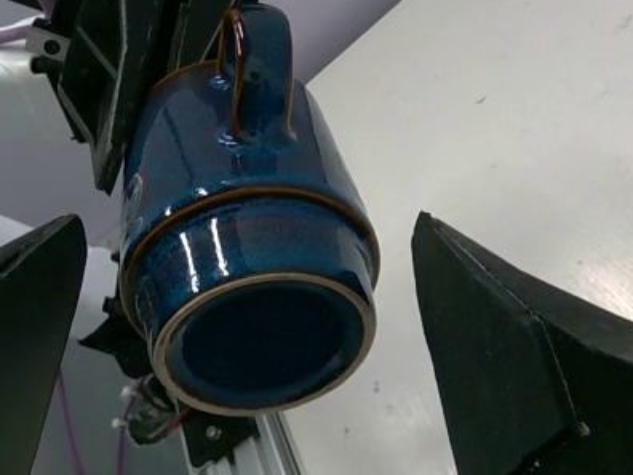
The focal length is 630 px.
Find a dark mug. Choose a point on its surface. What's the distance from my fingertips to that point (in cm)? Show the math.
Where the fingertips would meet: pixel (245, 229), depth ≈ 14.9 cm
Dark mug: pixel (250, 251), depth ≈ 12.8 cm
Forward = object depth − fingertip depth = 12.8 − 14.9 = -2.1 cm
Right of the fingertips ≈ 0.2 cm
Down from the fingertips ≈ 0.2 cm
Straight-line distance = √(forward² + right² + down²) = √((-2.1)² + 0.2² + 0.2²) = 2.1 cm
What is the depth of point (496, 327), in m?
0.09
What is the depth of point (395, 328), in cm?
51.5
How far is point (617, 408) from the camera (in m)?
0.06
